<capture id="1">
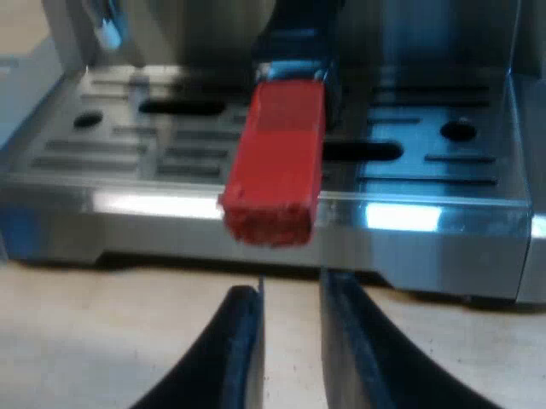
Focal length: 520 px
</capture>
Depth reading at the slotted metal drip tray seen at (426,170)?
About 25.8 cm from the camera.
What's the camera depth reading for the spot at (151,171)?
Maybe 28.1 cm.
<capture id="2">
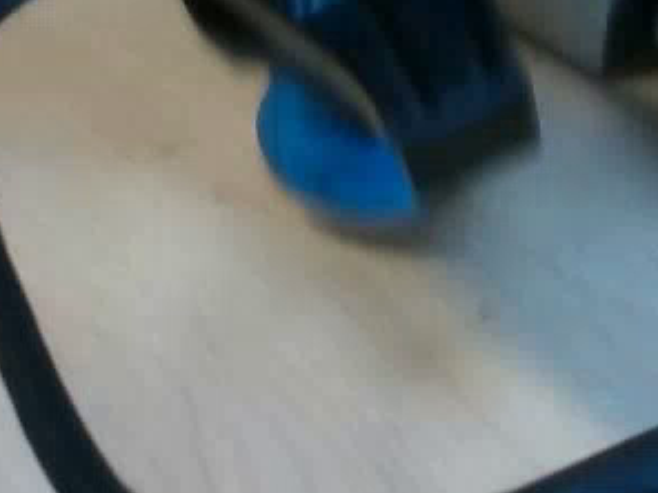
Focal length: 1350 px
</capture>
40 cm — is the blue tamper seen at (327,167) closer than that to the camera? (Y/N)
Y
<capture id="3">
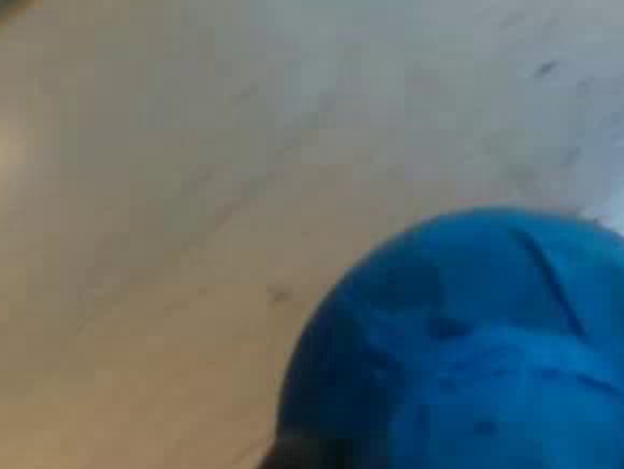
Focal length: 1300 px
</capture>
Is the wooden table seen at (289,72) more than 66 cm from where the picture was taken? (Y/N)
N
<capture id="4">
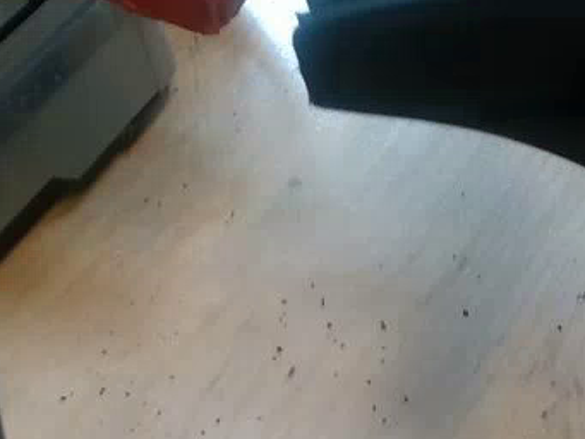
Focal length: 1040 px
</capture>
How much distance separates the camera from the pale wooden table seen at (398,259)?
Looks like 36.7 cm.
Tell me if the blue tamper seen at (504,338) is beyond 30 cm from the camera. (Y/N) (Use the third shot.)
N
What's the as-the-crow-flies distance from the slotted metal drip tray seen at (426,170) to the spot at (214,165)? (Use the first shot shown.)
11.0 cm or so.
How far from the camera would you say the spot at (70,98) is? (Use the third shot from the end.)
Depth: 35.9 cm.
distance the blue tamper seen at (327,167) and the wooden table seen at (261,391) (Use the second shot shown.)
Somewhere around 5.2 cm.
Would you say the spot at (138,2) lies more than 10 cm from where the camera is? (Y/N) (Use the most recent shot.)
Y
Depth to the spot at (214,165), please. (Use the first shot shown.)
That's 27.9 cm.
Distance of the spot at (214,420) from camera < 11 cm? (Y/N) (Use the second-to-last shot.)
N
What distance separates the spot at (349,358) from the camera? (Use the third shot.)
Its depth is about 12.8 cm.
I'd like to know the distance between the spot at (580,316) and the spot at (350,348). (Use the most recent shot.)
Approximately 7.9 cm.
